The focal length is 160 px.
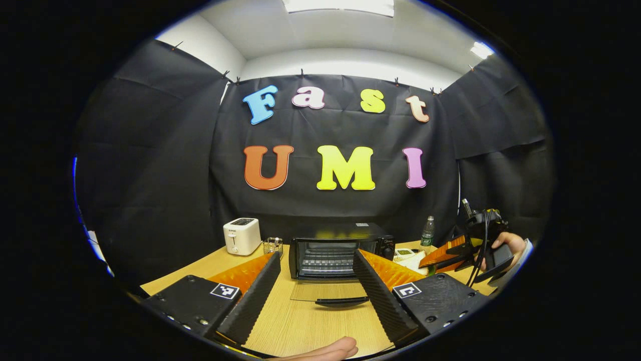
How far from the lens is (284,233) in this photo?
87.2 cm

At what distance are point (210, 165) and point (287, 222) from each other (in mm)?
664

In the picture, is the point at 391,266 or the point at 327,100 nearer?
the point at 391,266

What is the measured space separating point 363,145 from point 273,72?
1.06 m

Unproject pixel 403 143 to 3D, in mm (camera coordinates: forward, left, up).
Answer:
(923, -568, 311)

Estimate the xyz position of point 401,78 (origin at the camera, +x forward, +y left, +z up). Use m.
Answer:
(1.006, -0.764, 1.106)

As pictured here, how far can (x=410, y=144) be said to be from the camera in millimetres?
913

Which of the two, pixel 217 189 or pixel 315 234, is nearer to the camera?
pixel 315 234

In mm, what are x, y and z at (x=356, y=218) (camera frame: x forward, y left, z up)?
(883, -218, -224)

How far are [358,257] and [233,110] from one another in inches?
48.69

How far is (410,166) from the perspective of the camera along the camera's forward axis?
2.911ft

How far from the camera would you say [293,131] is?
3.102 feet

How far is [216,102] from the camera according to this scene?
2.743ft

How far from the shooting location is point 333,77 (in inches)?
38.74

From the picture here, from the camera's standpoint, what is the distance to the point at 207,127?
0.81 m

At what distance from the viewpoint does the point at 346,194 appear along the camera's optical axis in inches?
35.64

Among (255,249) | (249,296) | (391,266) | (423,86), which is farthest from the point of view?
(423,86)

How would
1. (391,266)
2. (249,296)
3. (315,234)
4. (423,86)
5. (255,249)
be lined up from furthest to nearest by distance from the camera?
(423,86), (255,249), (315,234), (391,266), (249,296)

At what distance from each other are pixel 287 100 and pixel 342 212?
93.0 cm

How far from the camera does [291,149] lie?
0.93 meters

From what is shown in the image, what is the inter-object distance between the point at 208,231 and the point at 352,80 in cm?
160.4

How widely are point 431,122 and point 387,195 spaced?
731 millimetres
